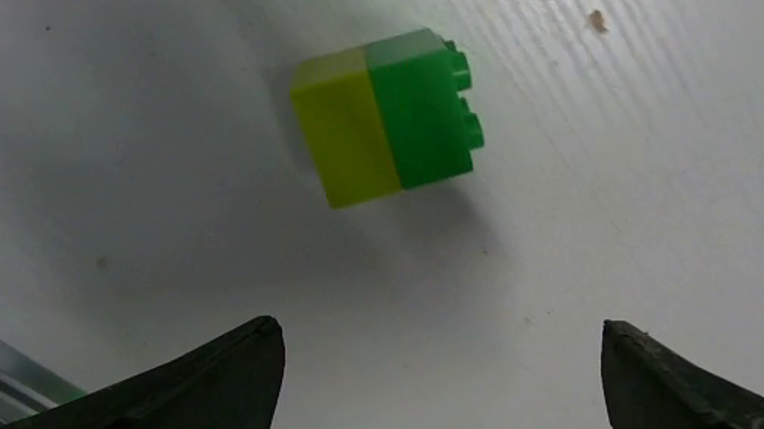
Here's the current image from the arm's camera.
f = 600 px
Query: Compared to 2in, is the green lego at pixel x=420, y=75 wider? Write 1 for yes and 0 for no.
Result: 0
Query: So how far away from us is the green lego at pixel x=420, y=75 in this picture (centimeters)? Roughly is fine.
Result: In this image, the depth of the green lego at pixel x=420, y=75 is roughly 14cm.
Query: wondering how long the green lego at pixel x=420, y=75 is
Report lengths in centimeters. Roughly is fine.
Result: Physically, the green lego at pixel x=420, y=75 is about 4cm in length.
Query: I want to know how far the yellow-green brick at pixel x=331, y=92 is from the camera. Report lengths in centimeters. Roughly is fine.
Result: Relative to the camera, the yellow-green brick at pixel x=331, y=92 sits at a depth of 14cm.
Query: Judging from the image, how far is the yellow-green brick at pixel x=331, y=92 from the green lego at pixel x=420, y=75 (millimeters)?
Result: The estimated distance from the green lego at pixel x=420, y=75 to the yellow-green brick at pixel x=331, y=92 is 21mm.
